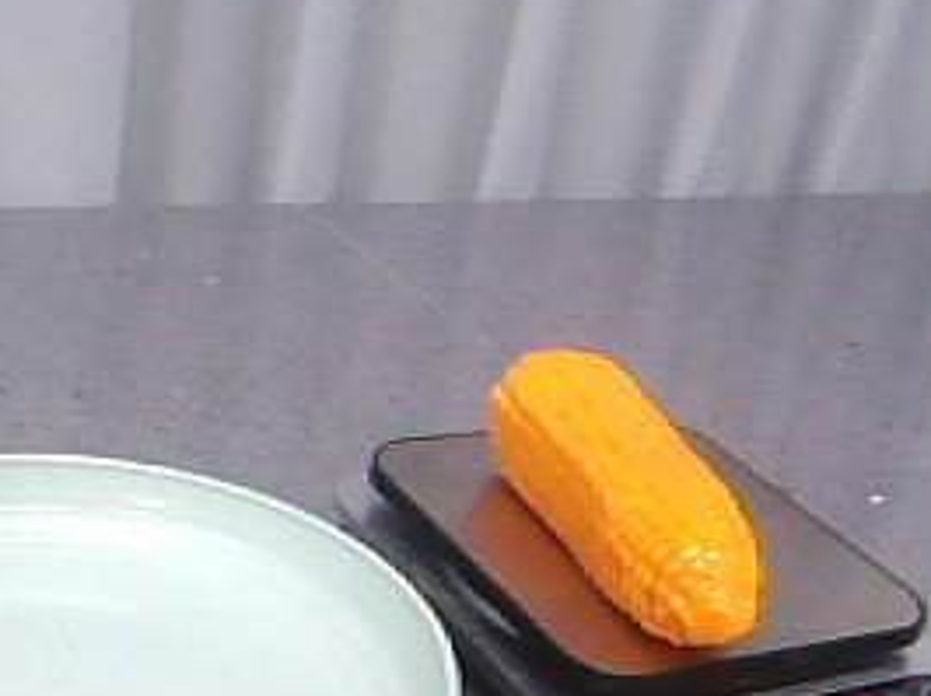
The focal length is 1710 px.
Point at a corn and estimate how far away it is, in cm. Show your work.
Pixel: (593, 452)
Edge pixels: (572, 547), (689, 447)
Size in the image = sqrt((689 - 572)**2 + (547 - 447)**2) = 154 px
Physical size ~ 4.5 cm
Distance from the camera = focal length * physical size / size in the image = 1710 * 4.5 / 154 = 50.0 cm
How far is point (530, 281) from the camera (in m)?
0.84
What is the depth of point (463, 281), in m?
0.82
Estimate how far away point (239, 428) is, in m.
0.63
